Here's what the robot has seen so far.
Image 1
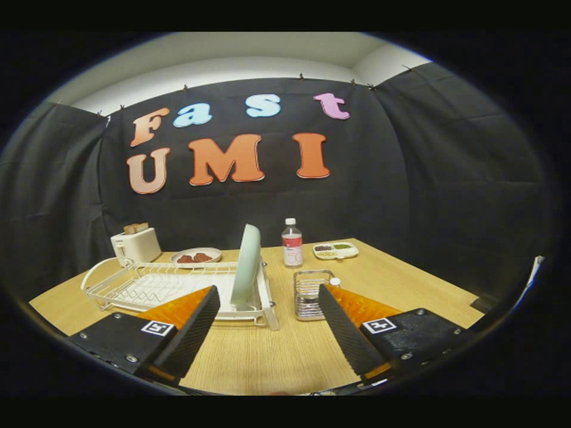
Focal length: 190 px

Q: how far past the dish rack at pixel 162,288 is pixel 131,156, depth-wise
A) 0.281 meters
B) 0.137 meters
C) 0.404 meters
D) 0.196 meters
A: A
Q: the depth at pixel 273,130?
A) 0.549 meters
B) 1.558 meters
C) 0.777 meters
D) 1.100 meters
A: C
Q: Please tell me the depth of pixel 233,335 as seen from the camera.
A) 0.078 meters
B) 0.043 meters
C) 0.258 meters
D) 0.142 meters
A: C
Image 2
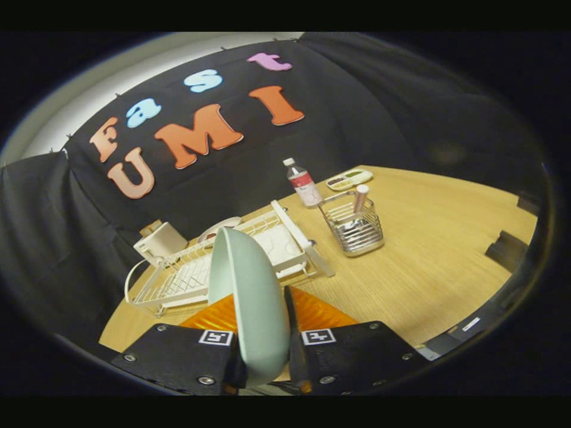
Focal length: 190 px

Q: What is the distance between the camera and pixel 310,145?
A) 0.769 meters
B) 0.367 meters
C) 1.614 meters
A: A
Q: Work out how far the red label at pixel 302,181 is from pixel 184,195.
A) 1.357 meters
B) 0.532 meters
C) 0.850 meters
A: B
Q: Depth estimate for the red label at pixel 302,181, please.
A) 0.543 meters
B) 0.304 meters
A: A
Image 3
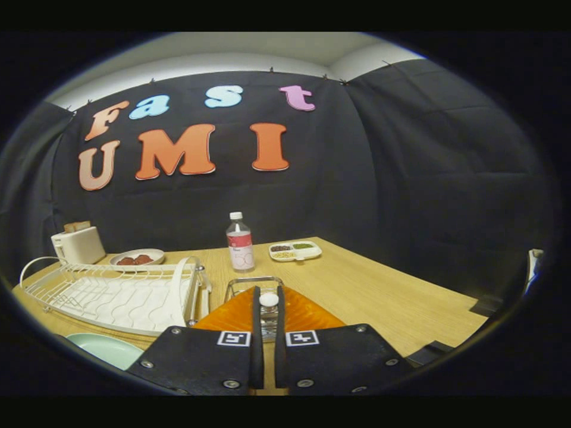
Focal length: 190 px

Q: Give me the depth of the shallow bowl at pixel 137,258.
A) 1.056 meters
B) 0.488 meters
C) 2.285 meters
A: B
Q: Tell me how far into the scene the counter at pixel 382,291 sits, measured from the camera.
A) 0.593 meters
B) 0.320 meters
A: B
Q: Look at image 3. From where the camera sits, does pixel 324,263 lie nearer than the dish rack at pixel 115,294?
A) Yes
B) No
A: B
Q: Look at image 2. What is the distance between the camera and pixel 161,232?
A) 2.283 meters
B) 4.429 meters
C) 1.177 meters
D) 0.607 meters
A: D
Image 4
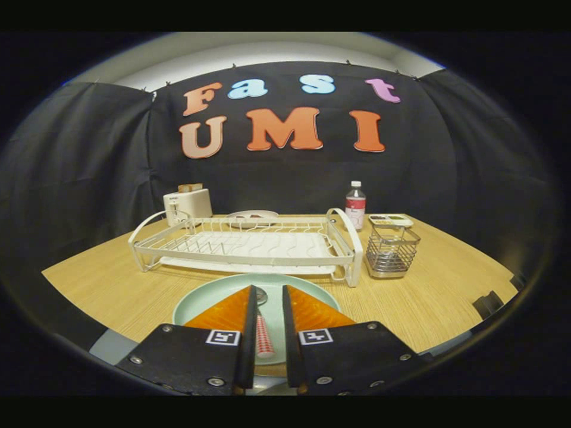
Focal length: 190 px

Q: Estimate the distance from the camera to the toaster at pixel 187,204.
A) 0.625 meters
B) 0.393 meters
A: A
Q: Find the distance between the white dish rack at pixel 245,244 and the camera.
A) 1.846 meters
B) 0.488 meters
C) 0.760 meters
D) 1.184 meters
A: B
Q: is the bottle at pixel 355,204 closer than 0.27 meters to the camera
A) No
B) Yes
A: A
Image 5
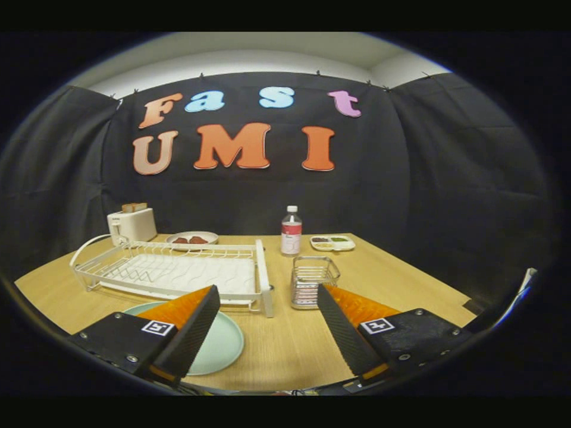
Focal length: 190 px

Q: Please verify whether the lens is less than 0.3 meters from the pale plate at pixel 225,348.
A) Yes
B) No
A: A
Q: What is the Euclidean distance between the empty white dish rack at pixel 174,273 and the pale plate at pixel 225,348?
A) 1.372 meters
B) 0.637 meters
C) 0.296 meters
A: C
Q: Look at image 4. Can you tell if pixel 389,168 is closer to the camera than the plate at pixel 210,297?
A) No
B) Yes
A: A
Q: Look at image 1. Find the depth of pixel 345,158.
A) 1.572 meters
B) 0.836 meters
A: B
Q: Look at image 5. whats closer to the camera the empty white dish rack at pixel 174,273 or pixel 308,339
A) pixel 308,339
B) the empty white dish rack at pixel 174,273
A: A
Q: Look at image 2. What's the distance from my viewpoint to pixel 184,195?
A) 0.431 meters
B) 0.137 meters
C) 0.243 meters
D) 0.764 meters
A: D
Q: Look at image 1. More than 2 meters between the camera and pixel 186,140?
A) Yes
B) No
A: B
